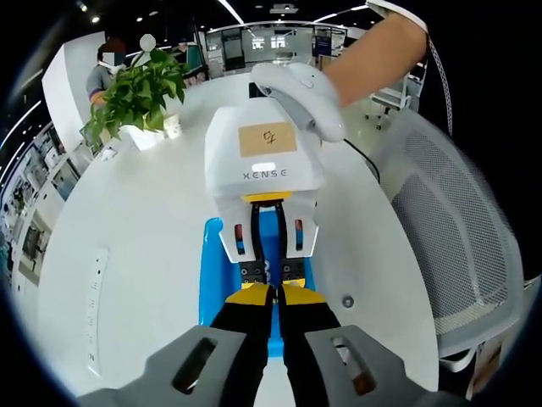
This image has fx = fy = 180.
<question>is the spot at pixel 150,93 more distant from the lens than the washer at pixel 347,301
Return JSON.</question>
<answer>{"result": true}</answer>
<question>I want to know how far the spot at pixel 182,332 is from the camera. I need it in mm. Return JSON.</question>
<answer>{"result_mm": 169}</answer>
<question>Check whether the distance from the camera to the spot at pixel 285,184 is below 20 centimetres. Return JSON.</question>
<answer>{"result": true}</answer>
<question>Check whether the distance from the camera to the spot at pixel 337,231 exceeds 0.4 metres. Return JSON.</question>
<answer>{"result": false}</answer>
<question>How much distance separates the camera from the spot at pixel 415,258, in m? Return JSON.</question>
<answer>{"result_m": 0.211}</answer>
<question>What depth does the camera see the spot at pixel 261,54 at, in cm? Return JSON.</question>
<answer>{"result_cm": 380.9}</answer>
